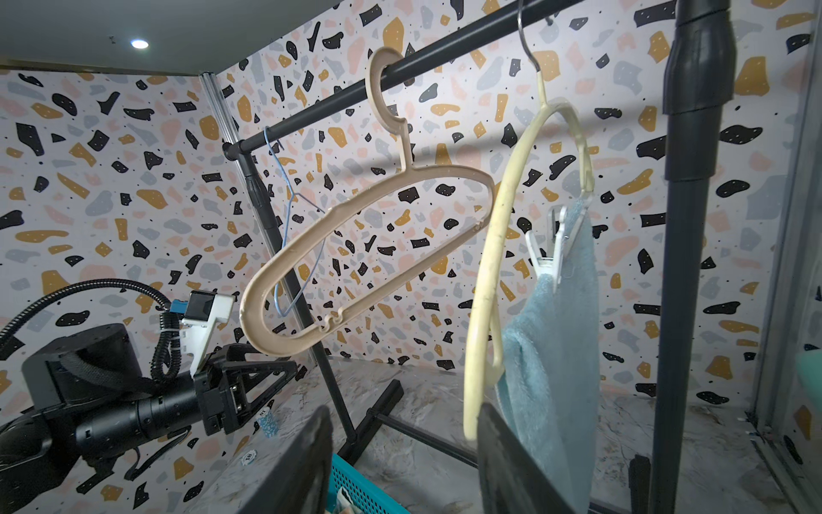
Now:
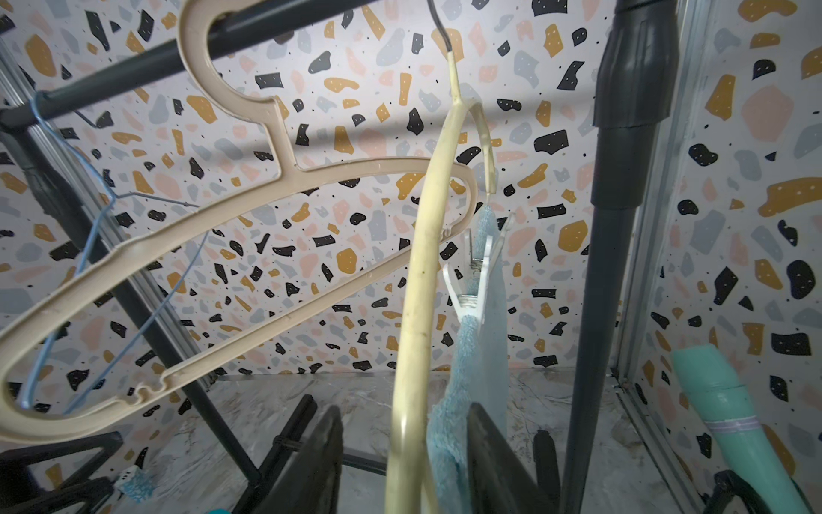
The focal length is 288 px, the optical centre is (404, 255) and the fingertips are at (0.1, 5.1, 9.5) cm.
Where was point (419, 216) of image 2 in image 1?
[503, 179]
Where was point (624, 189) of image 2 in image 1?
[694, 163]
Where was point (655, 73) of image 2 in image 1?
[712, 66]
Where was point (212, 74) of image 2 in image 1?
[381, 100]
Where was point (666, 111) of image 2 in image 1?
[726, 95]
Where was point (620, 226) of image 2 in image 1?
[693, 195]
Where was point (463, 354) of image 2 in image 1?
[536, 295]
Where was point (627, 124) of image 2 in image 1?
[690, 108]
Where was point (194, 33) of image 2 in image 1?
[375, 75]
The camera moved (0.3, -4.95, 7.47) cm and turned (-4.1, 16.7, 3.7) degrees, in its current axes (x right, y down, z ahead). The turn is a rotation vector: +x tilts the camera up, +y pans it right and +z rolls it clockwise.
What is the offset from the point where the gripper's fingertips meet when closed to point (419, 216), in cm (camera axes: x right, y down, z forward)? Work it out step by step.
Same point in image 1: (503, 179)
Lens distortion: small, but non-square pixels can throw off triangulation
Depth by eye ≈ 10.6 cm
Right of the camera = (x - centre x) × depth / focal length = (419 - 404) × 10.6 / 288 = 0.6 cm
Down from the camera = (y - centre y) × depth / focal length = (216 - 255) × 10.6 / 288 = -1.4 cm
From the fingertips = (right, down, depth) - fingertips = (0.6, -1.4, 10.6) - (0.1, 5.1, 9.5) = (0.5, -6.5, 1.1) cm
Between the fingers? no
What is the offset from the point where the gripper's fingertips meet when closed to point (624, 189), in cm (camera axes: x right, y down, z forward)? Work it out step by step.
Same point in image 1: (694, 163)
Lens distortion: small
Corrected for the turn = (694, 163) rotated by (4.1, -16.7, -3.7) degrees = (559, 148)
Parallax in x = 559 - 624 = -65 px
Pixels from centre = 559 - 404 = 155 px
Depth = (focal length × move right - pixels from centre × move ahead) / parallax = (288 × 0.3 - 155 × 7.47) / (-65) = (86.4 - 1157.85) / (-65) = -1071.45 / (-65) = 16.5 cm
Right of the camera ≈ 12.6 cm
Down from the camera ≈ -3.5 cm
From the fingertips = (right, down, depth) - fingertips = (12.6, -3.5, 16.5) - (0.1, 5.1, 9.5) = (12.5, -8.6, 7.0) cm
Between the fingers? no
